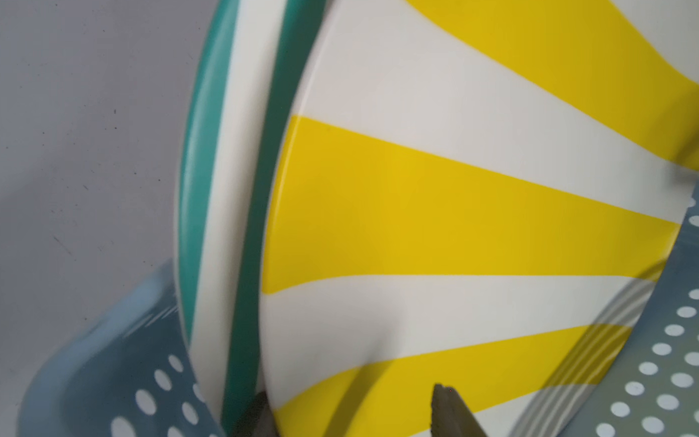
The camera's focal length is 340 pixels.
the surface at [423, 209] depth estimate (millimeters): 95
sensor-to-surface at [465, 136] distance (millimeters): 95
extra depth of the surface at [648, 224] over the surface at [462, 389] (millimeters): 52
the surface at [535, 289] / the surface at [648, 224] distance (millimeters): 91
